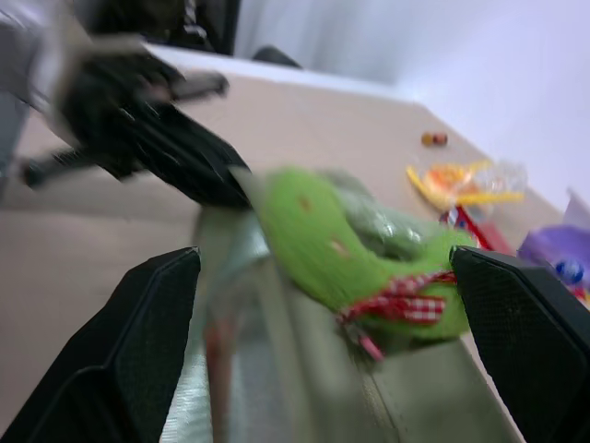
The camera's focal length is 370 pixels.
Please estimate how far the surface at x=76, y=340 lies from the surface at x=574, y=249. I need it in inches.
approximately 18.5 inches
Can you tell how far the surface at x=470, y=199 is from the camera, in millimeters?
approximately 424 millimeters
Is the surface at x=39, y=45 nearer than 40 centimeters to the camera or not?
yes
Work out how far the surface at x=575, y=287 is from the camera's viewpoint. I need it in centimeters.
approximately 35.6 centimeters
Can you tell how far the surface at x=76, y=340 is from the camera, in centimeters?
approximately 6.1 centimeters
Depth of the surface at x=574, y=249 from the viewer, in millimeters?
approximately 388 millimeters
